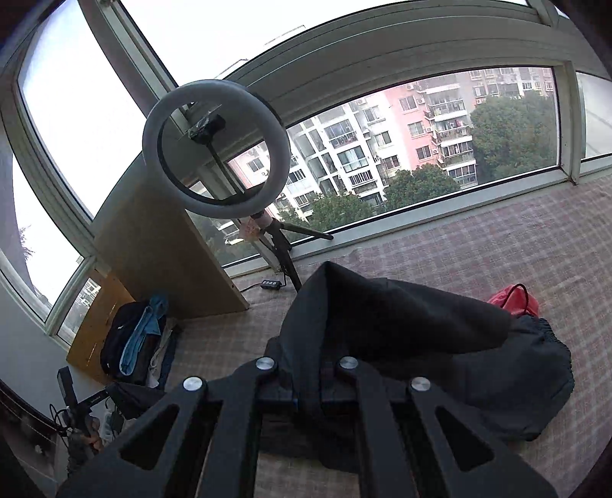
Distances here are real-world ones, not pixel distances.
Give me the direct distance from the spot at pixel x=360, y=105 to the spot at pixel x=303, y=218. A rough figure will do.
~30 cm
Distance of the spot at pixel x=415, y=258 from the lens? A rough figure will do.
~44 cm
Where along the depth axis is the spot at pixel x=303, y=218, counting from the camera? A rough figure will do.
~58 cm
